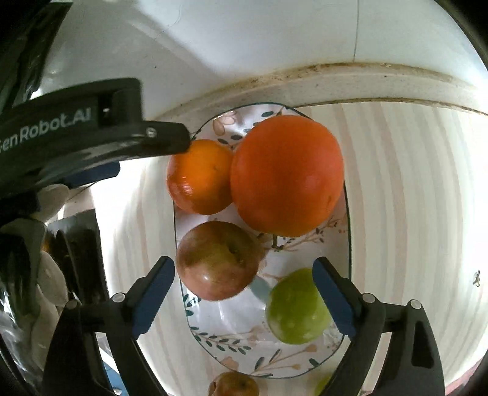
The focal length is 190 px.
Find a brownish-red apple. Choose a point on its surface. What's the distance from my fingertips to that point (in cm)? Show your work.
Where the fingertips would meet: pixel (244, 259), depth: about 12.9 cm
Brownish-red apple: pixel (219, 257), depth: about 11.6 cm
Ahead = object depth - fingertip depth = 11.6 - 12.9 = -1.3 cm
Right of the fingertips: about -1.6 cm
Down from the fingertips: about -0.4 cm
Total distance = sqrt(ahead^2 + right^2 + down^2) = sqrt((-1.3)^2 + (-1.6)^2 + (-0.4)^2) = 2.1 cm
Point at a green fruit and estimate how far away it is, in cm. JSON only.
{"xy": [297, 312], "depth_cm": 10.6}
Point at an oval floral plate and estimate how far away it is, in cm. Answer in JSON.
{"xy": [232, 330], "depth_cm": 17.0}
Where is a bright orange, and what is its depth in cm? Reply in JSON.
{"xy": [287, 172], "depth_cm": 9.4}
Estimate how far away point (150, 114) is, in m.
0.17
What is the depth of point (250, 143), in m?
0.10
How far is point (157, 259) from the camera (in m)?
0.22
